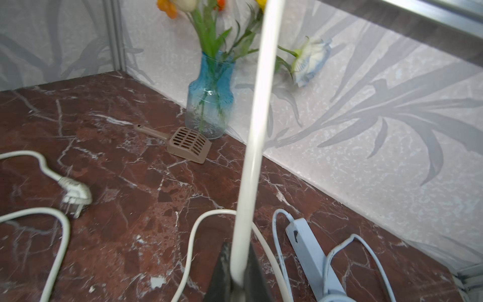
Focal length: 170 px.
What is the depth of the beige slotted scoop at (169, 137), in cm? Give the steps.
Actual size: about 19.6 cm
Edges: (134, 125), (208, 151)
Size in pixels = sqrt((208 - 134)^2 + (151 - 125)^2) = 78 px
Depth = focal length * actual size / size in pixels = 170 * 19.6 / 78 = 42.7 cm
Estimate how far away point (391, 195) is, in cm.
44.4
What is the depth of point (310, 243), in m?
0.309
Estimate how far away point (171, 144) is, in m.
0.402
